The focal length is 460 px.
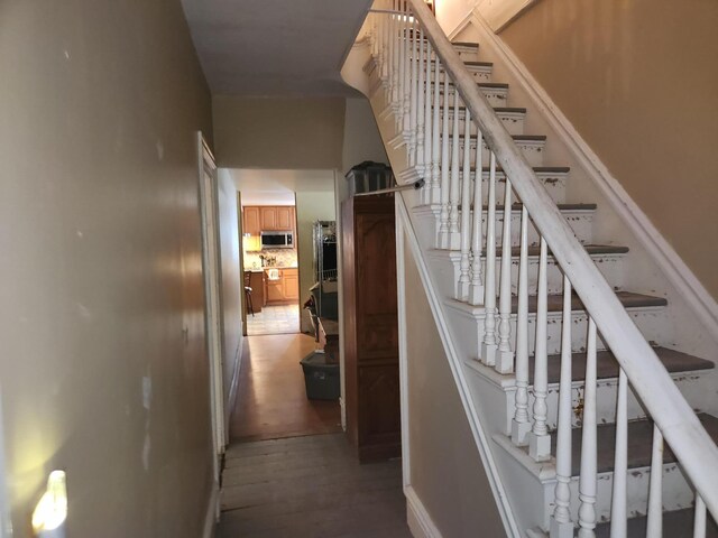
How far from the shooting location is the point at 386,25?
269 centimetres

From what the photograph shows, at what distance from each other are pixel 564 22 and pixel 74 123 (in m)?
2.63

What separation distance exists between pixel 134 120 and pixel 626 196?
2130 millimetres

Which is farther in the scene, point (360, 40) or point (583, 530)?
point (360, 40)

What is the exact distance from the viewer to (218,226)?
12.3 ft

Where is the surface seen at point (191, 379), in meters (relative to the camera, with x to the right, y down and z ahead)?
(-0.75, 0.49, 2.07)

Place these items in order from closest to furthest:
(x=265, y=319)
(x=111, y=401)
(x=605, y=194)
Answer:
(x=111, y=401), (x=605, y=194), (x=265, y=319)

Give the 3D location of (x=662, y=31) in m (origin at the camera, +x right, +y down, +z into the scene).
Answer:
(1.30, -1.02, 1.99)

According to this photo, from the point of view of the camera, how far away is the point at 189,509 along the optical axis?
1.88 meters

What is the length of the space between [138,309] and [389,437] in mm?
2631

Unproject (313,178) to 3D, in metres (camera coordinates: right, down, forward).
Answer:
(-0.53, -1.05, 5.36)

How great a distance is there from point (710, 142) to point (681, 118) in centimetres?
19

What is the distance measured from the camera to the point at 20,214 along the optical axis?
0.64m

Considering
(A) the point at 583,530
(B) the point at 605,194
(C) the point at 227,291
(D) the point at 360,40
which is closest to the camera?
(A) the point at 583,530

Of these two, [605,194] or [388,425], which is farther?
[388,425]

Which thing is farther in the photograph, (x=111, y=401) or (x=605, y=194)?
(x=605, y=194)

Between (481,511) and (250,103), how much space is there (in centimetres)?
312

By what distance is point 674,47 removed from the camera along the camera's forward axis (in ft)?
6.32

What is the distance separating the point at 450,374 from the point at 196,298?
1266 mm

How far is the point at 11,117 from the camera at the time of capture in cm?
63

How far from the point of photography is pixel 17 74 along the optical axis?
0.65 metres

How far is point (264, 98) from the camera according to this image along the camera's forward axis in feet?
11.7

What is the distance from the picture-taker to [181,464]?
1.75 meters
